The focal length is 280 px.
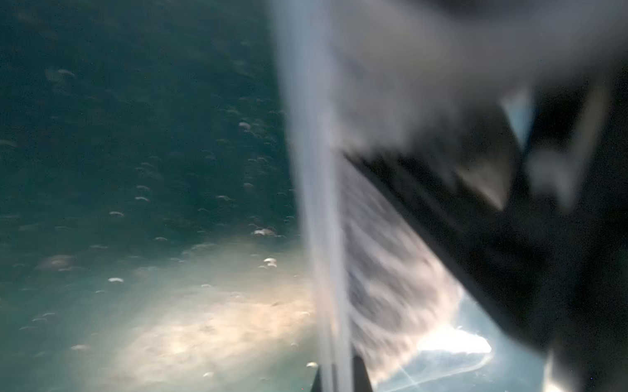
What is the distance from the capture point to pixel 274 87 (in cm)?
15.1

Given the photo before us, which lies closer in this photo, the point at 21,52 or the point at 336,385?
the point at 21,52

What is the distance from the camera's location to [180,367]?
15.0 centimetres

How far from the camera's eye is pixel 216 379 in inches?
6.18

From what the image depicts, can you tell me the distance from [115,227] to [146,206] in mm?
15

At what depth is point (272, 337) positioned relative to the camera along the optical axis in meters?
0.166

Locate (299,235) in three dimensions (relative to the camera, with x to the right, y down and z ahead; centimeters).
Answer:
(-0.8, 2.2, 16.4)

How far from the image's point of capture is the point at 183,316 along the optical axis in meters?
0.148

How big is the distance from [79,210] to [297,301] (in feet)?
0.369

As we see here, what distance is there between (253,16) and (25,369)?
0.591ft

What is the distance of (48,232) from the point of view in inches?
4.99

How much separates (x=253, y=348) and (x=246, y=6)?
170 mm

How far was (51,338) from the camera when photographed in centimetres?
13.0

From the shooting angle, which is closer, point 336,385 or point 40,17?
point 40,17

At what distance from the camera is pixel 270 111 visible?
0.152m

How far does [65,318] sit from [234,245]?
0.076 meters

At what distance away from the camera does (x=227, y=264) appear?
153 millimetres

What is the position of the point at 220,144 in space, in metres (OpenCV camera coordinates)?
(-0.046, -0.023, 0.146)

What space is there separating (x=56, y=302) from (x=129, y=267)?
1.16 inches

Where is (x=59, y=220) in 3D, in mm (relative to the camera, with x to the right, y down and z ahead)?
(-107, 10, 128)
